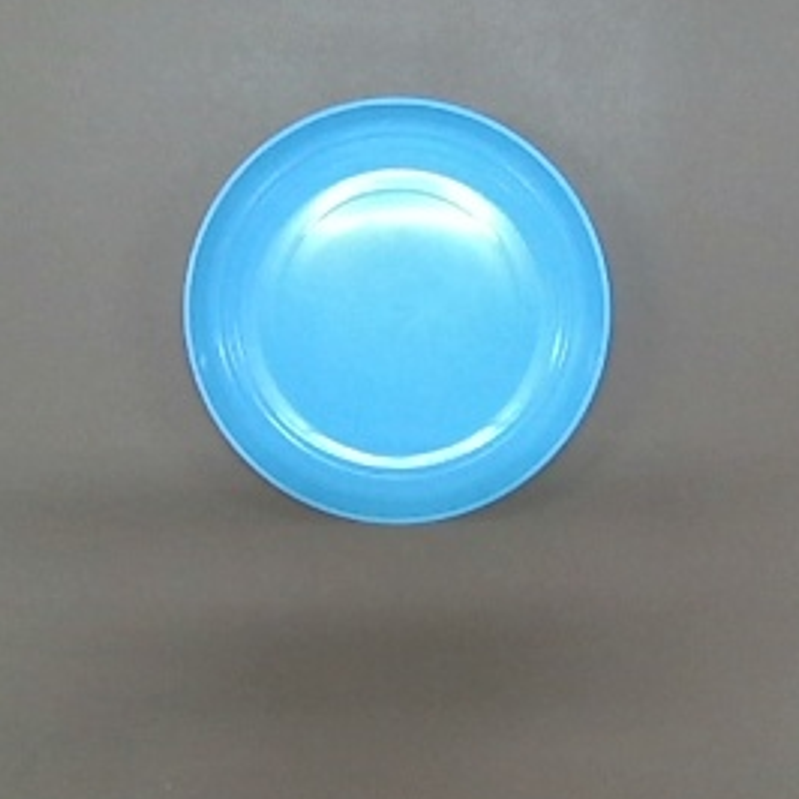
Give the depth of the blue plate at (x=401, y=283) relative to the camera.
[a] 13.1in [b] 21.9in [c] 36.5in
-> [b] 21.9in
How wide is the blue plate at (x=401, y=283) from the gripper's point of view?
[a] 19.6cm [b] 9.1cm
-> [a] 19.6cm
